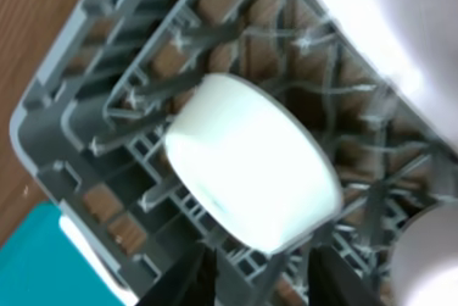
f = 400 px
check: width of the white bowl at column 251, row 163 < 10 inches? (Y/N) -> Y
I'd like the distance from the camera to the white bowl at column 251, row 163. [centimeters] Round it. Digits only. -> 23
